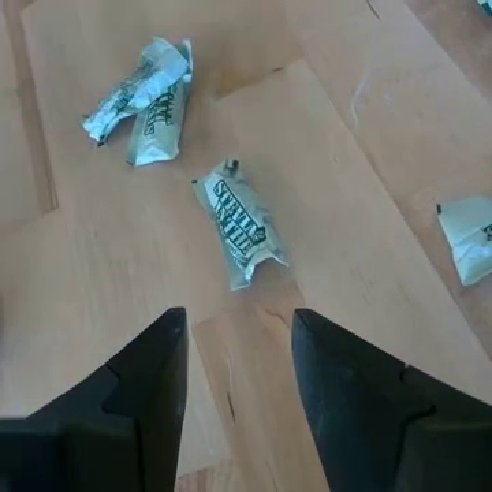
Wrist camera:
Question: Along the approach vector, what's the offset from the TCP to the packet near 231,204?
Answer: 2.6 inches

